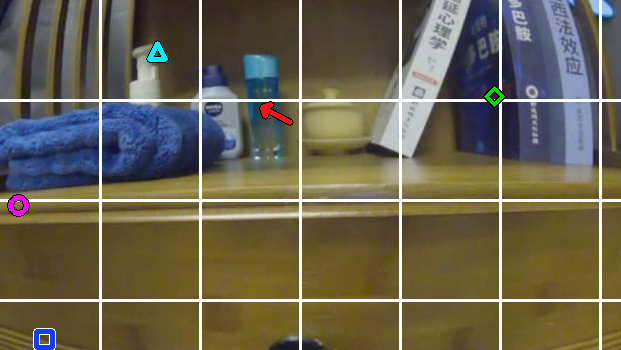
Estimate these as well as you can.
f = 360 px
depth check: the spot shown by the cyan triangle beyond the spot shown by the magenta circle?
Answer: yes
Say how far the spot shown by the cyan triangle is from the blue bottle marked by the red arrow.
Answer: 17.4 cm
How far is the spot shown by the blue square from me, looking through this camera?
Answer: 15.3 cm
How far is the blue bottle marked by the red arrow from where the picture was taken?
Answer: 41.5 cm
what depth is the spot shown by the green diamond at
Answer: 33.0 cm
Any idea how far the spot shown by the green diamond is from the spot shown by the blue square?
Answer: 44.5 cm
